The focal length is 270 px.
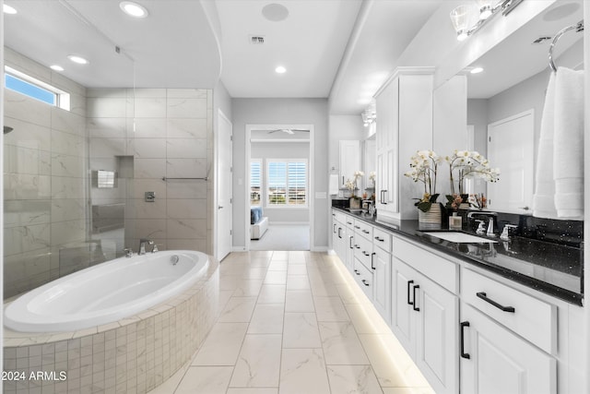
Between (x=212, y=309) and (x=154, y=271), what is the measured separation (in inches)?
32.8

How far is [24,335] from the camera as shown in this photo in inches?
49.3

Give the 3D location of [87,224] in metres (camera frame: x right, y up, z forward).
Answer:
(-1.90, -0.25, 2.50)

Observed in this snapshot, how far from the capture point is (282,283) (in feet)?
10.6

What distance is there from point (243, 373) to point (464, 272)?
137cm

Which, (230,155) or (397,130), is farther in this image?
(230,155)

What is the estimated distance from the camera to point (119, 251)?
288 centimetres

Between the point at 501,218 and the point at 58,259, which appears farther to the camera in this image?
the point at 58,259

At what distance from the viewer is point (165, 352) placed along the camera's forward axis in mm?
1580

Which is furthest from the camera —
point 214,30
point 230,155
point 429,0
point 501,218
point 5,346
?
point 230,155

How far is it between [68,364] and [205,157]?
2.89 meters

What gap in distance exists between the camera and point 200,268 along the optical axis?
7.36 feet

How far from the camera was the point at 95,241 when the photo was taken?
2.56 meters

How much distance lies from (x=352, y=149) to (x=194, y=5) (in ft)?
10.6

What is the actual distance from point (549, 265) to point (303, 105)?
4.49 meters

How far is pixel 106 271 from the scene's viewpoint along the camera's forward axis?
2.27m

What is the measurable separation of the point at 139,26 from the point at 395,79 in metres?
2.21

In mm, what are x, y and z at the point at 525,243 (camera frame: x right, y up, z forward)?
(1136, -228, 1352)

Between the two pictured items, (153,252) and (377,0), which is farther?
(153,252)

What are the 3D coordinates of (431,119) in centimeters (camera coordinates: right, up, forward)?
(122, 69, 243)

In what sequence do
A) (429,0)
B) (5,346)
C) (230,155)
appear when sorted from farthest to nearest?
(230,155) > (429,0) > (5,346)

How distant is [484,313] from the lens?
3.25 ft

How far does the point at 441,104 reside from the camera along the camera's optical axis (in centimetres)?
234
